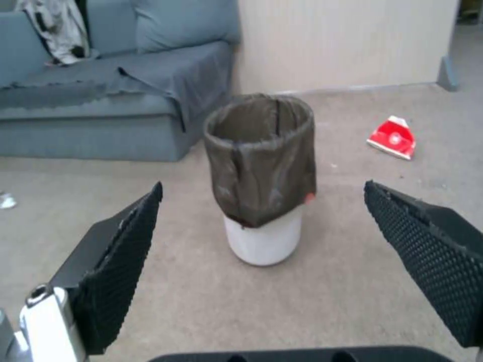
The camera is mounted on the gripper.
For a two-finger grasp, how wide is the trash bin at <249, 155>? approximately 22.6 centimeters
